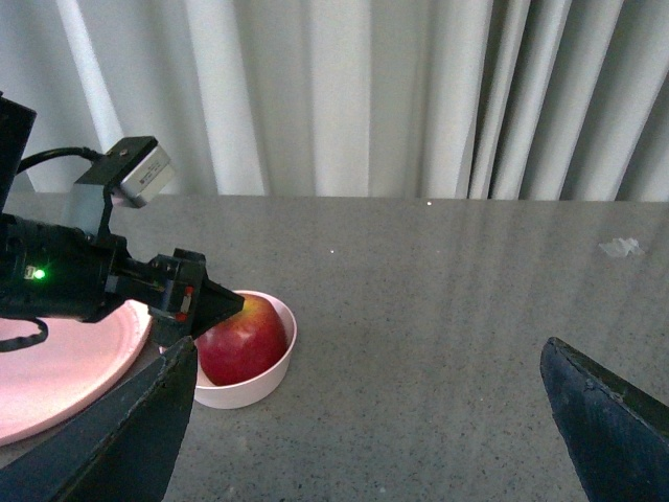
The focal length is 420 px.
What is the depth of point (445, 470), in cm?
31.6
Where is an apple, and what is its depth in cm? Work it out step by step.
Pixel: (245, 344)
Opposite edges: (209, 378), (275, 312)
Size in the image = sqrt((275 - 209)**2 + (378 - 312)**2) = 93 px
Physical size ~ 8.0 cm
Distance from the camera = focal length * physical size / size in the image = 420 * 8.0 / 93 = 36.1 cm
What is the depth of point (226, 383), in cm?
35.7
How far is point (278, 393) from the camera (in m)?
0.38
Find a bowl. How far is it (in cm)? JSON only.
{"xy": [240, 394], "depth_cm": 34.8}
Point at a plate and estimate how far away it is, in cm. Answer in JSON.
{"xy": [52, 379], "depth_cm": 38.8}
